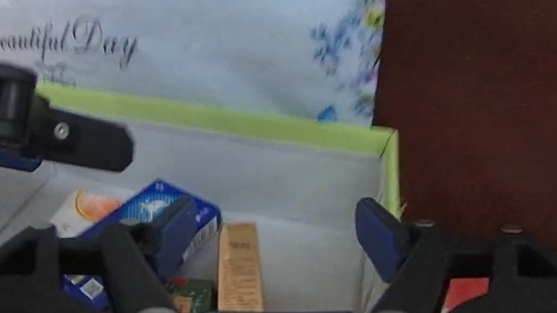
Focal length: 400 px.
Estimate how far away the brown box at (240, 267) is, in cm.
21.9
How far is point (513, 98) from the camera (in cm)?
21.5
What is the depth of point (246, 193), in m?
0.27
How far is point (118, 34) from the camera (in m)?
0.25
